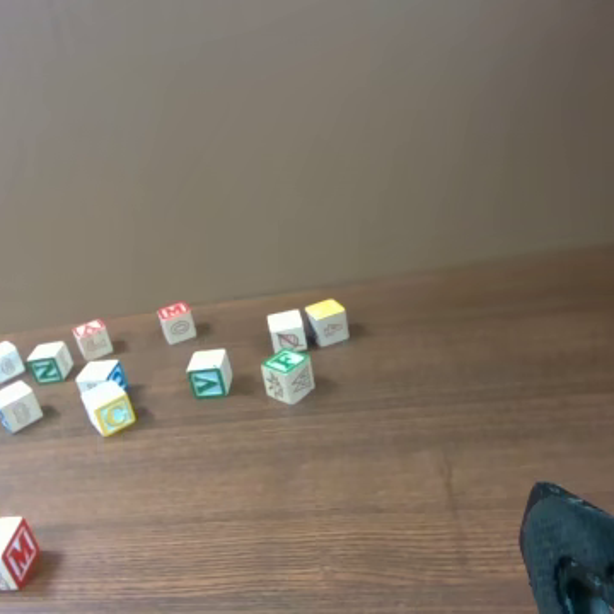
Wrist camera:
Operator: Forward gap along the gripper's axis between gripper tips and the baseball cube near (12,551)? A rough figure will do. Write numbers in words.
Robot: sixteen centimetres
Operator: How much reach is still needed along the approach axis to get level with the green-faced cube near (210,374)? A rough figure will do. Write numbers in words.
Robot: thirty-two centimetres
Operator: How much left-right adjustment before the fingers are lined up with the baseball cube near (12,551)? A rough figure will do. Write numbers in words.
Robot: fourteen centimetres left
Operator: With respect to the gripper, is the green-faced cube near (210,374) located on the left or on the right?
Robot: left
